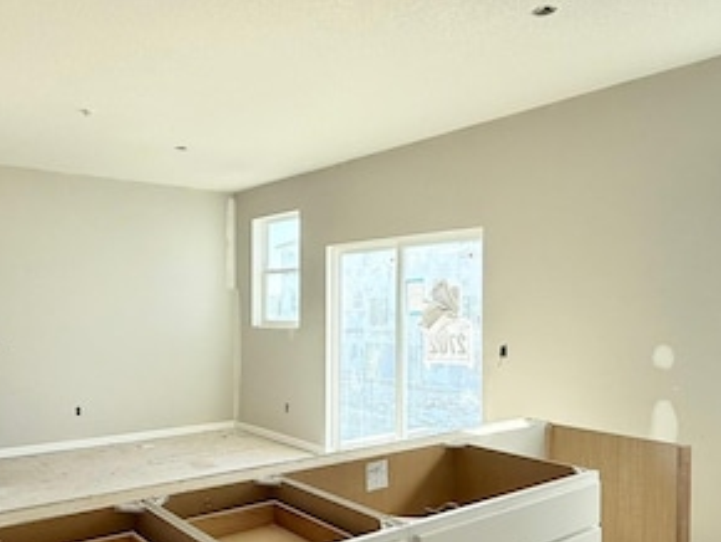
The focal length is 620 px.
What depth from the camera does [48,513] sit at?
1.39 m

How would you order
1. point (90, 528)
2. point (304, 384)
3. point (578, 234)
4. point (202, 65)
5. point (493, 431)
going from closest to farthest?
point (90, 528), point (493, 431), point (202, 65), point (578, 234), point (304, 384)

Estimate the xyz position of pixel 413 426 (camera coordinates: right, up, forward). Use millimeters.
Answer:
(414, -1321, 5235)

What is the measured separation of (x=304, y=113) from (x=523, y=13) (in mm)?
1719

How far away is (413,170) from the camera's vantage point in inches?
202

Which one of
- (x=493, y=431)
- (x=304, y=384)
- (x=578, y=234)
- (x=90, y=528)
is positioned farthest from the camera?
(x=304, y=384)

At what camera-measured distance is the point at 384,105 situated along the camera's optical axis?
4166mm

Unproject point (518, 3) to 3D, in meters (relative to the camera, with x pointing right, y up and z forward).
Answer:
(0.64, 1.12, 2.84)

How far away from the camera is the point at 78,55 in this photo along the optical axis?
3173 mm

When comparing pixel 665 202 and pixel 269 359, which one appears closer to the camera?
pixel 665 202

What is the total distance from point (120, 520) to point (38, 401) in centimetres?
475

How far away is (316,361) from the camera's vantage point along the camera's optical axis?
5.94 metres

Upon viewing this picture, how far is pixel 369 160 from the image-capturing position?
5.52 metres

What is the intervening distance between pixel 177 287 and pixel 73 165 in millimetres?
1653

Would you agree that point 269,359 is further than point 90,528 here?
Yes

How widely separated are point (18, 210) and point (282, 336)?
9.14 ft

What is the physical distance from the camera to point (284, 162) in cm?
569

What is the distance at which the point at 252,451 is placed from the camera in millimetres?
5685

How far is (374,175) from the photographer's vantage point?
5459mm

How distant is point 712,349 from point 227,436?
14.9ft

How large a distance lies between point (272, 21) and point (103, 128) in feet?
7.01

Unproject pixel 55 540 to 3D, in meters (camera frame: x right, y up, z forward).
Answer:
(-0.73, -0.65, 1.38)

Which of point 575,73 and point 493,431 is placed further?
point 575,73
